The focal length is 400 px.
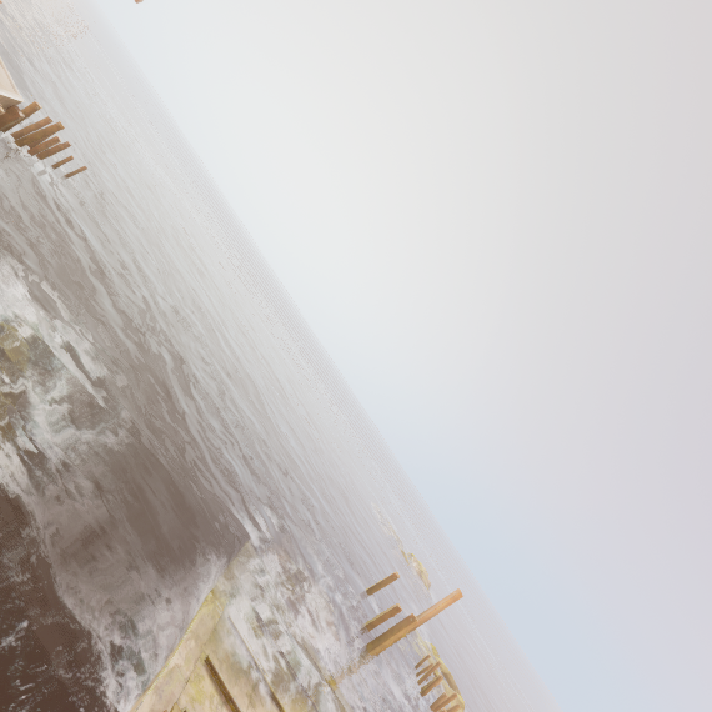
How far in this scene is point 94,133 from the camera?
3732cm

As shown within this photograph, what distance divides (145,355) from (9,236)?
650 cm

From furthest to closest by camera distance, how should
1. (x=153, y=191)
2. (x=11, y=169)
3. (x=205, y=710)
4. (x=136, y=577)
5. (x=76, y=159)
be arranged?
(x=153, y=191)
(x=76, y=159)
(x=11, y=169)
(x=136, y=577)
(x=205, y=710)

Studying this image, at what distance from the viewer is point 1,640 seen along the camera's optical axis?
251 inches

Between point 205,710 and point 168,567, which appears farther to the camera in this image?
point 168,567

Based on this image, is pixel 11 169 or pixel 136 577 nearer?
pixel 136 577

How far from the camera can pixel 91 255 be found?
1960 cm

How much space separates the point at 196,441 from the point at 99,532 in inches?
323

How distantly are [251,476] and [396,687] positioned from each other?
14.4 m

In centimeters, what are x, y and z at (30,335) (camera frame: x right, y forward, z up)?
(-902, 1108, 57)

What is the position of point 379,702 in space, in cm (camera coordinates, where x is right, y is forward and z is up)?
(105, 1893, -1639)

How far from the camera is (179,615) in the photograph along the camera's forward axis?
32.6 feet

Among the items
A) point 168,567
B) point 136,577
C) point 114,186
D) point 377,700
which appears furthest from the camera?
point 114,186

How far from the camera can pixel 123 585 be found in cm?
940

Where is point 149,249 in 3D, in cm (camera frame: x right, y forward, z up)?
(-1571, 3029, 808)

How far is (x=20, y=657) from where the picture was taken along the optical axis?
646 cm

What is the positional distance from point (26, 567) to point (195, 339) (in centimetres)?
2086

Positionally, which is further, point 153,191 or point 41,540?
point 153,191

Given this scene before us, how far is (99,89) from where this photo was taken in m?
59.1

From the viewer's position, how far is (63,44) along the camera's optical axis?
174ft

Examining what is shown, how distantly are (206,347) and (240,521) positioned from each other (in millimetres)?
14839

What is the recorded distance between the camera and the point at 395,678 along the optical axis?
2298cm

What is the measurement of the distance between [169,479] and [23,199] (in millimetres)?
13249
